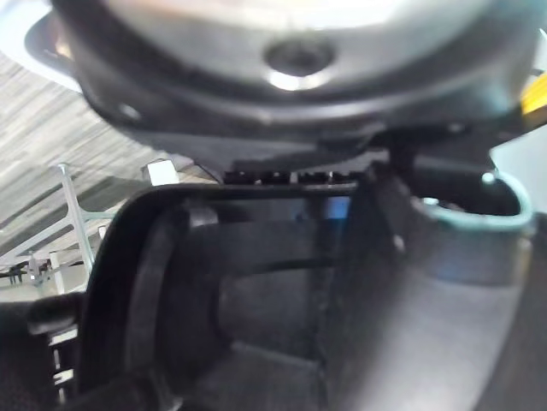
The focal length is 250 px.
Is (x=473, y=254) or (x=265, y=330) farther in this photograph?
(x=265, y=330)

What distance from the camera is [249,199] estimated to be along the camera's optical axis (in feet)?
0.380

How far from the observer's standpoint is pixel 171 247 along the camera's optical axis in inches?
4.93

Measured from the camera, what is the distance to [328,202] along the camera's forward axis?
107mm

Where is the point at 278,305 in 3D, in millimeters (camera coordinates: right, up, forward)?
(-3, -38, 111)

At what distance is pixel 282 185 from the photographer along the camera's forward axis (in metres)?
0.108

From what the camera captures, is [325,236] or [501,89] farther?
[325,236]

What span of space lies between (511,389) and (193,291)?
0.115m

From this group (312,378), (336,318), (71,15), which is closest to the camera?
(71,15)

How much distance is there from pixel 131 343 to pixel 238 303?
0.048 meters

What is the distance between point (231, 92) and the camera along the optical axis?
49 millimetres

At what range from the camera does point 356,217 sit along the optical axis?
2.39 inches

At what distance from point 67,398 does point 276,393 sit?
0.084 meters

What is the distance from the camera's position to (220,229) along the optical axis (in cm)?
12.3

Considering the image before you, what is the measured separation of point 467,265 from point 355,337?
0.029 meters

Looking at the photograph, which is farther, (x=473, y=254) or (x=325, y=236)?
(x=325, y=236)

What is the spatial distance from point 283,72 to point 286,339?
98mm

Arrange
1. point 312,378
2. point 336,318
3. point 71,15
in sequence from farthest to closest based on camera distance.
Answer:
point 312,378 > point 336,318 > point 71,15

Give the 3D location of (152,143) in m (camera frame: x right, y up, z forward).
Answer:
(-0.032, 0.018, 0.061)

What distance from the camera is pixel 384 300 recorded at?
5.2 centimetres

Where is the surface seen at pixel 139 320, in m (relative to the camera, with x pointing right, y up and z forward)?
(-0.066, -0.046, 0.115)

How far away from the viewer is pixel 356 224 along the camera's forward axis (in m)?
0.060

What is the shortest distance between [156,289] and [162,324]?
0.65 inches
